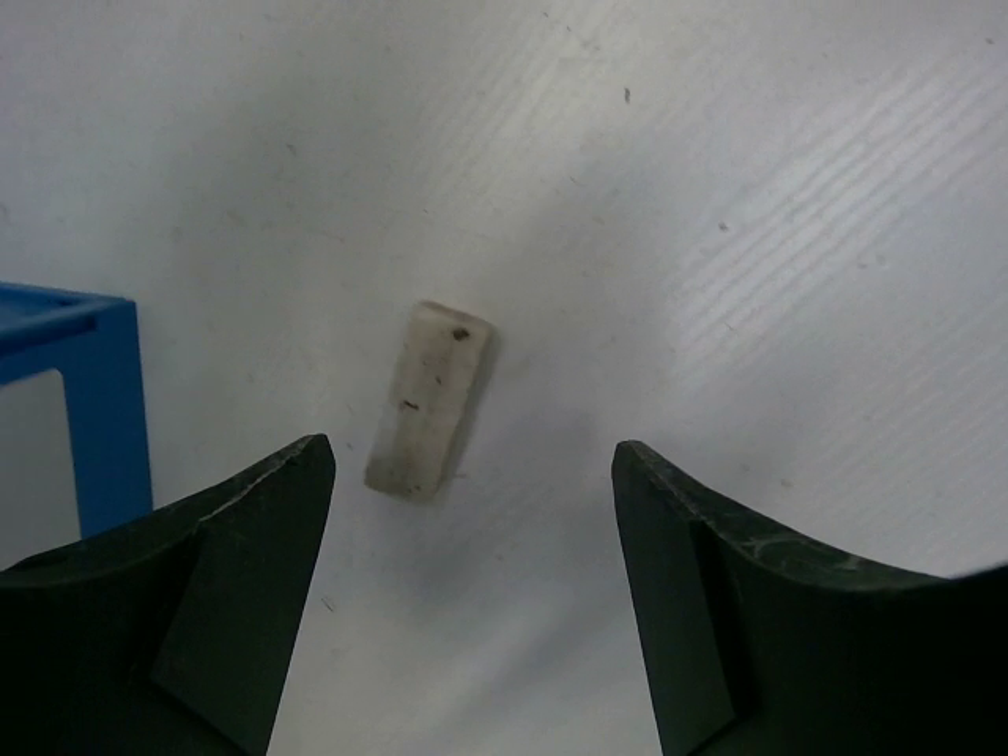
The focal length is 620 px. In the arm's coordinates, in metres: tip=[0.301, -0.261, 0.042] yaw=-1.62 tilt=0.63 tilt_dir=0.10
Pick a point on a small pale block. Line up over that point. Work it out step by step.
Small pale block: pixel (430, 402)
Going straight down, the gripper lands at: (483, 420)
Error right in the picture ≈ -0.012 m
Error up in the picture ≈ 0.008 m
Picture right, in the arm's axes = (cos(yaw), sin(yaw)) = (cos(-1.62), sin(-1.62)) = (-0.049, -0.999)
Picture up, in the arm's axes = (-sin(yaw), cos(yaw)) = (0.999, -0.049)
Move = error right × picture right + error up × picture up = -0.012 × (-0.049, -0.999) + 0.008 × (0.999, -0.049) = (0.009, 0.012) m
Target = tip + move = (0.301, -0.261) + (0.009, 0.012) = (0.310, -0.249) m
Distance to move = √(0.009² + 0.012²) = 0.015 m
Already lined up (within 0.02 m)? 0.015 < 0.02, so yes
